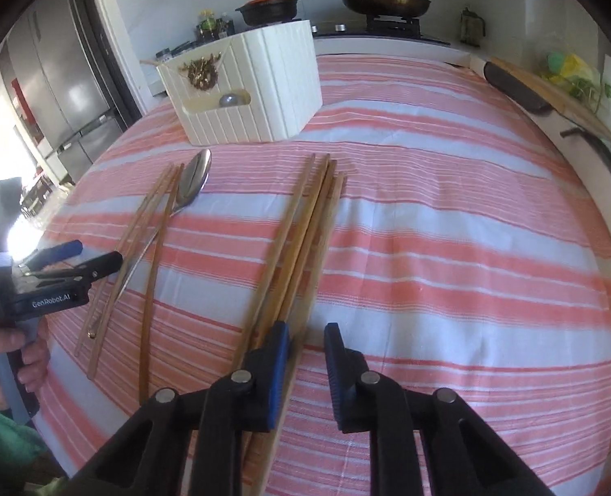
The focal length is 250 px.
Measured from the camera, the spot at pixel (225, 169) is 231 millimetres away.
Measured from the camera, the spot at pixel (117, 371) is 121 millimetres away.
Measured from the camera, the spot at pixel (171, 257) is 173 millimetres away.
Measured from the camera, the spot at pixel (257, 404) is 65 millimetres away.
